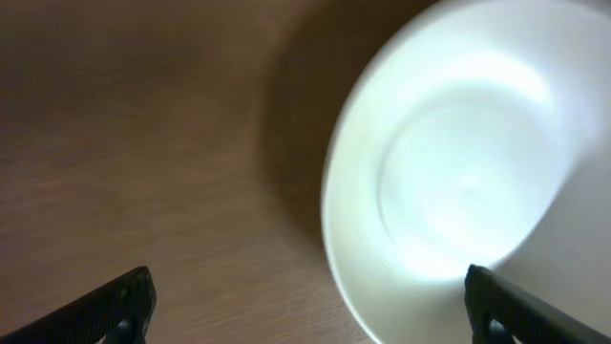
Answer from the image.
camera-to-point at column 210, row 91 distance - 0.18 meters
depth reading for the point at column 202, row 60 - 0.18 meters
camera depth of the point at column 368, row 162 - 0.18 meters
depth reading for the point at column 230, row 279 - 0.19 meters
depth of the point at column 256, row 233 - 0.19 meters
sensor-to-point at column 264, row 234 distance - 0.19 meters
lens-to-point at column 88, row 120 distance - 0.17 meters
